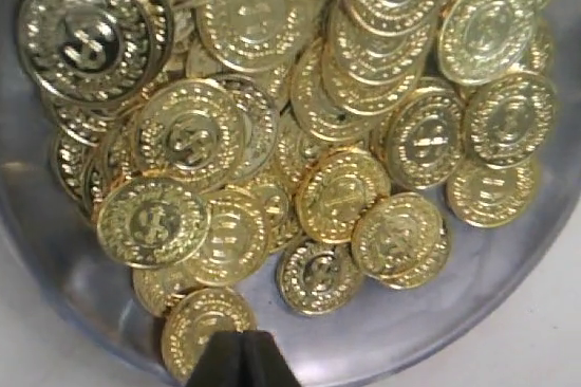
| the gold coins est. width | 34mm |
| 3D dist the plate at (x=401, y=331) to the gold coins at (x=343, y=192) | 65mm |
